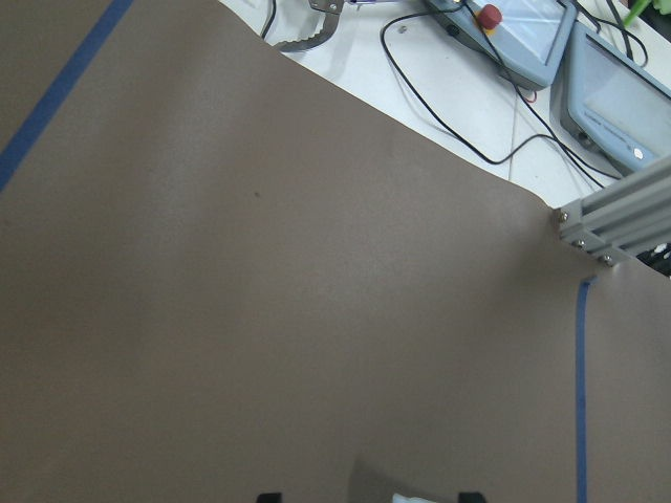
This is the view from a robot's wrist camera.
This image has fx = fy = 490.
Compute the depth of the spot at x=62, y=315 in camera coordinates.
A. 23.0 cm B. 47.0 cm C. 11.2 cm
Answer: A
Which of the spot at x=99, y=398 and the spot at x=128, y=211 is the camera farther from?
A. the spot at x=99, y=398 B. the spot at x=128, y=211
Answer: B
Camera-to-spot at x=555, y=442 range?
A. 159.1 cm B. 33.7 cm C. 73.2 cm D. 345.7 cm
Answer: B
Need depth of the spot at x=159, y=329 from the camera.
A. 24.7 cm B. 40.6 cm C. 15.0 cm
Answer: A
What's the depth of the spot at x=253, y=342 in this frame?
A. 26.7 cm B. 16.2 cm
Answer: A
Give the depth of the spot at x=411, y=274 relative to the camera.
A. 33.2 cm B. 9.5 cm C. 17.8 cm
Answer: A
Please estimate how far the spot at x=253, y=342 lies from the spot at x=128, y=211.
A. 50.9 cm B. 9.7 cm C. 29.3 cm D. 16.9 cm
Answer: B
